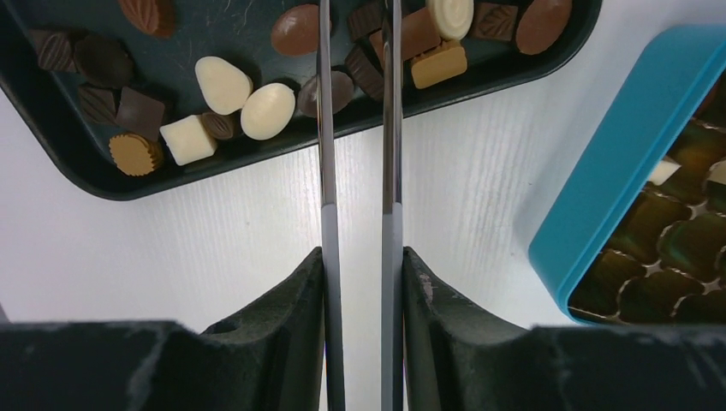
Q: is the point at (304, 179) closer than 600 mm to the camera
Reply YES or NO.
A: YES
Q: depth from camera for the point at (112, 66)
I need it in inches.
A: It's about 8.7 in away.
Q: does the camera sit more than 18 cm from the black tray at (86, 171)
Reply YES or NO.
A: YES
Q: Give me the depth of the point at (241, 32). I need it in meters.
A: 0.224 m from the camera.
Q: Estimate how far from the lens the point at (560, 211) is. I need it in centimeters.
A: The point at (560, 211) sits about 25.6 cm away.
